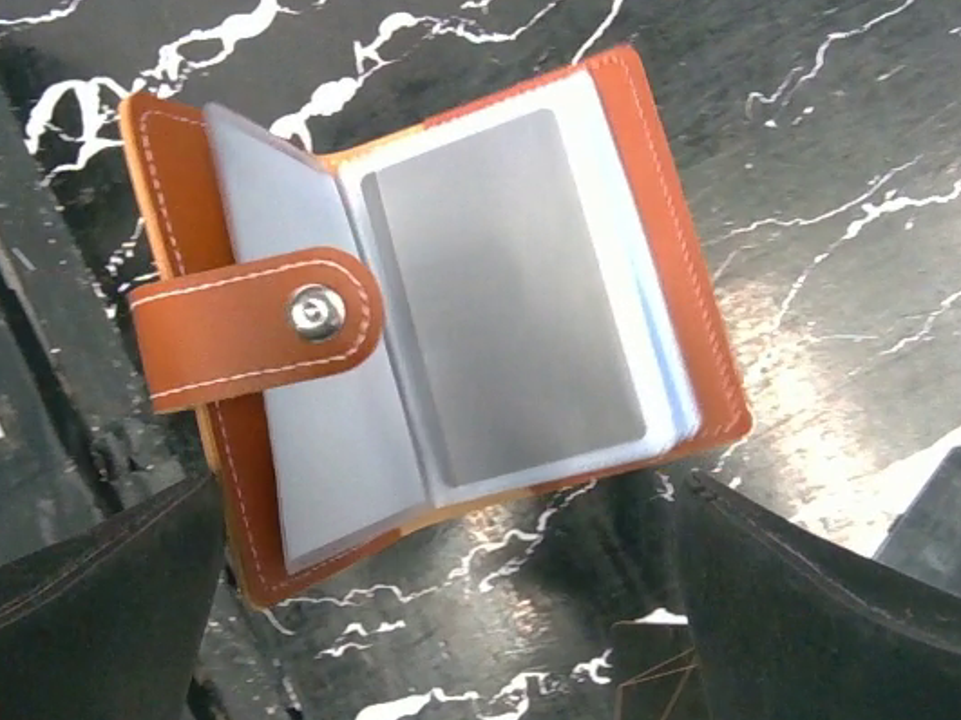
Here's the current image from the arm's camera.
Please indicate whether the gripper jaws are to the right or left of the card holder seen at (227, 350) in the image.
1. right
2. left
1. right

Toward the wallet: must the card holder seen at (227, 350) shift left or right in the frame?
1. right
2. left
1. right

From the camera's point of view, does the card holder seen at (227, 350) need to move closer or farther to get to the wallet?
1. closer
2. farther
2. farther

